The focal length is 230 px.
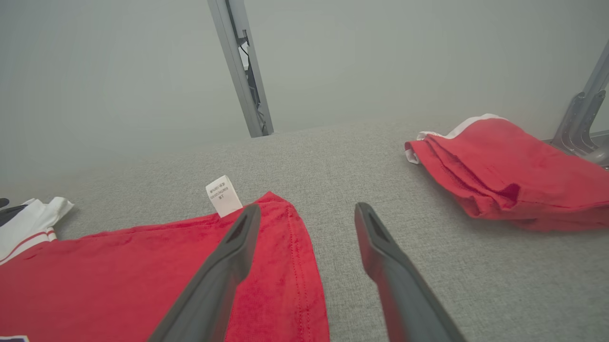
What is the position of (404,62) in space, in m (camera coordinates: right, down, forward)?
(0.256, -0.327, 0.597)

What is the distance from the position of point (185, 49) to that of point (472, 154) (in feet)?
2.064

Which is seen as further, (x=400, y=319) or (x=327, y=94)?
(x=327, y=94)

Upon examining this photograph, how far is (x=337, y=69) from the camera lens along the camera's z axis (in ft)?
1.975

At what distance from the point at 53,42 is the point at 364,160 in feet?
2.511

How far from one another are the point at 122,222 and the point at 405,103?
2.269ft

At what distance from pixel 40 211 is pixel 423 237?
1.433 ft

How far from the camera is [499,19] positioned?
21.32 inches

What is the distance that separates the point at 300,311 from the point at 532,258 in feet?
0.554

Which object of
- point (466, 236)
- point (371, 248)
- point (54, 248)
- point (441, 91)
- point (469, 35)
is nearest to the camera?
point (371, 248)

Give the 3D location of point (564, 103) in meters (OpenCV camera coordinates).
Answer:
(0.792, -0.261, 0.672)

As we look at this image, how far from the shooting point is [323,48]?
57.2 centimetres

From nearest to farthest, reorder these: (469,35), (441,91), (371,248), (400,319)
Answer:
(400,319), (371,248), (469,35), (441,91)

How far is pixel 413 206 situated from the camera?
0.210m

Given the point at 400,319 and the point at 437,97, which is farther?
the point at 437,97

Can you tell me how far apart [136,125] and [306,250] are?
695 millimetres

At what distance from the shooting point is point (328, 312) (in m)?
0.149

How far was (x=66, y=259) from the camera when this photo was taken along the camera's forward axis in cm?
20.5

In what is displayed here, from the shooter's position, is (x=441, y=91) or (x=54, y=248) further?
(x=441, y=91)

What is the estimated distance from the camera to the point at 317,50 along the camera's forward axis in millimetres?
574

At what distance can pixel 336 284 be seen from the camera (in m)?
0.162

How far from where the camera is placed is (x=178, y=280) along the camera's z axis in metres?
0.175

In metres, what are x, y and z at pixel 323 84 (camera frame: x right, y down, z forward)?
(0.051, -0.280, 0.623)
